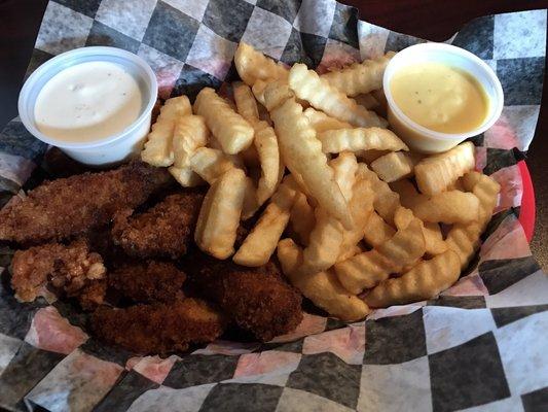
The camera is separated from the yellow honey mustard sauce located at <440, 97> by 42.1 cm.
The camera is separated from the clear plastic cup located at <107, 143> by 40.3 cm.
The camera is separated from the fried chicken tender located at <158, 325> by 37.8 cm.
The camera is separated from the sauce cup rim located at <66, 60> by 42.4 cm.
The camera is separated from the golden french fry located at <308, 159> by 36.9 cm.
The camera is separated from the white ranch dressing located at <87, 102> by 41.2 cm.
